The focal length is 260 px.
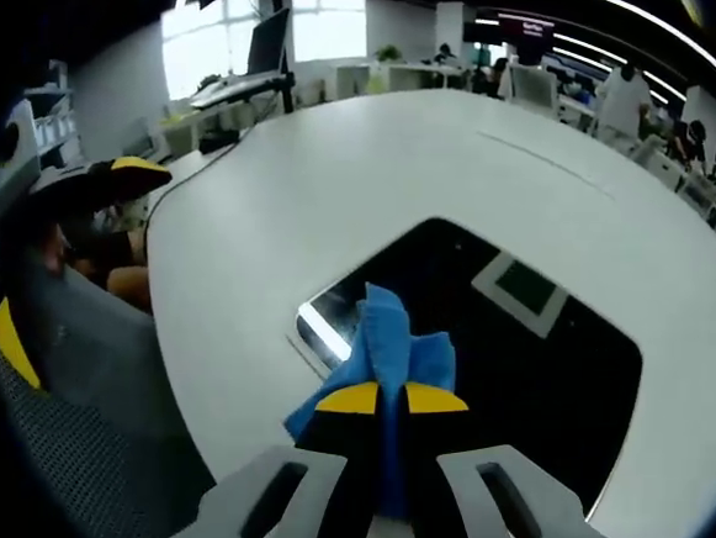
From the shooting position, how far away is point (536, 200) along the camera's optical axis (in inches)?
9.94

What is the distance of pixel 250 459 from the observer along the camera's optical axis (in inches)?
4.11

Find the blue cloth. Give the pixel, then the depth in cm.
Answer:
[386, 342], 12.0 cm

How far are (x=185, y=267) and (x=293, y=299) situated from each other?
0.13 m

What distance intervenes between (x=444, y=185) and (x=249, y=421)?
11.23 inches

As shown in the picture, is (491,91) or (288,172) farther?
(491,91)

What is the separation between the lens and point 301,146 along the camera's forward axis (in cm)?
39.2

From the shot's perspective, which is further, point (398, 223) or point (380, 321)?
point (398, 223)

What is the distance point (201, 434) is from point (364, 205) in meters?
0.24

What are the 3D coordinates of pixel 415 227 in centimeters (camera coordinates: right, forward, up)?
(4.8, 21.4, 3.5)

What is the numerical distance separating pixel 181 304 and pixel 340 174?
0.23m

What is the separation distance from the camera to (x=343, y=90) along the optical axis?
3.81m

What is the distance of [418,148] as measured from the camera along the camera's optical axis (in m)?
0.35

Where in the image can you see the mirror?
(512,360)

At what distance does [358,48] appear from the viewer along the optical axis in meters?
4.04

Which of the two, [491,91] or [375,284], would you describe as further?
[491,91]

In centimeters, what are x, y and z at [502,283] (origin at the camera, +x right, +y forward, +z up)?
(10.3, 16.7, -1.0)

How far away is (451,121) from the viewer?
19.08 inches

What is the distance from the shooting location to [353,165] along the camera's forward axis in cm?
31.7
